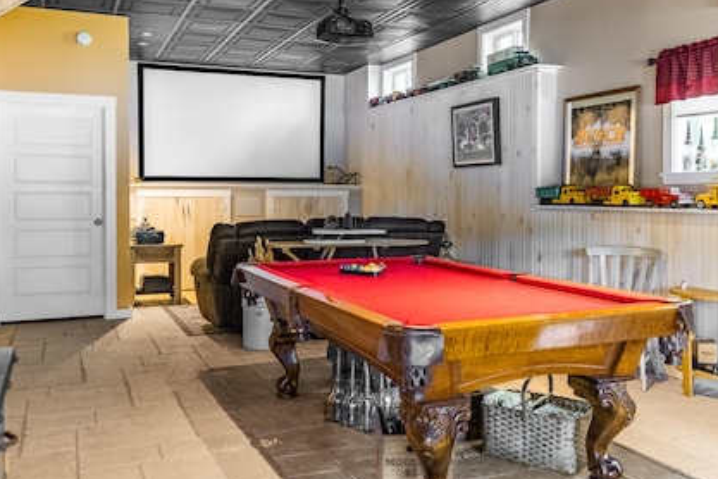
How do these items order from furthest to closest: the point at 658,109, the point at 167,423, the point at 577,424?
the point at 658,109 > the point at 167,423 > the point at 577,424

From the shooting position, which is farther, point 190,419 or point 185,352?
point 185,352

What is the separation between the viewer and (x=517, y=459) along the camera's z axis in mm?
3316

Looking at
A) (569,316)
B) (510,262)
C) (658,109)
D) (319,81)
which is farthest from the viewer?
(319,81)

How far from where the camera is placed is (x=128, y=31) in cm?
743

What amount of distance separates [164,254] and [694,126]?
5.42 m

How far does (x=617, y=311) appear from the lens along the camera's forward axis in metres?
2.70

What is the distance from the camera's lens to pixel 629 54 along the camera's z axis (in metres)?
5.44

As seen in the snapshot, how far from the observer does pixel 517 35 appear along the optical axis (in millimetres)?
6888

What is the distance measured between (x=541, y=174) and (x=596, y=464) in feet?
11.8

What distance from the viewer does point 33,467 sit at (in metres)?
3.37

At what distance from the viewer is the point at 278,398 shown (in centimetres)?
441

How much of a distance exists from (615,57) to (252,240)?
3206 millimetres

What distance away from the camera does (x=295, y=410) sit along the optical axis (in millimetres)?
4161

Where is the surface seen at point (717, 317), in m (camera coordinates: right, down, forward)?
(2.24, 0.49, 4.59)

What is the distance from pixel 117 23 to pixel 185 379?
3785 millimetres

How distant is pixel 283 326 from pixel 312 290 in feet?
3.69

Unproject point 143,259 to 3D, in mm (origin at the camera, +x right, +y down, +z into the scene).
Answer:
(-2256, 203, 8096)

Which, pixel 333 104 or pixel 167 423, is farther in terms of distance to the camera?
pixel 333 104

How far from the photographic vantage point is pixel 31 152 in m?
6.86

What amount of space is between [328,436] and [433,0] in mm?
4177

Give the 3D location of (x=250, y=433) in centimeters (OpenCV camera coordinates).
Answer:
(-53, 95, 380)
